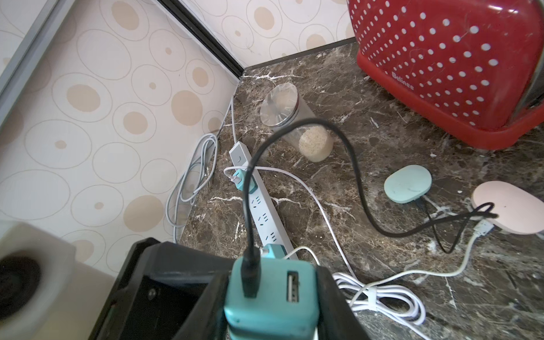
(1) What's the as-the-crow-flies distance from the red toaster at pixel (x=446, y=55) to the mint headset case at pixel (x=407, y=184)? [meters] A rough figure will do. Just the number.
Solution: 0.15
(2) What's the camera's distance to the red toaster at pixel (x=446, y=55)? [meters] A rough figure will do. Just the number.
Solution: 0.20
(3) The spot at pixel (x=343, y=63) vs the mint headset case at pixel (x=407, y=184), which is nearer the lens?
Solution: mint headset case at pixel (x=407, y=184)
(4) Looking from the camera, how much further away is the spot at pixel (x=336, y=72) than the spot at pixel (x=480, y=109)? [meters] A rough figure will do. Just the number.
Solution: 0.23
(5) How far does the teal charger block at pixel (x=269, y=308) sit from the spot at pixel (x=362, y=298)? [meters] A rough figure will do. Just the number.
Solution: 0.27
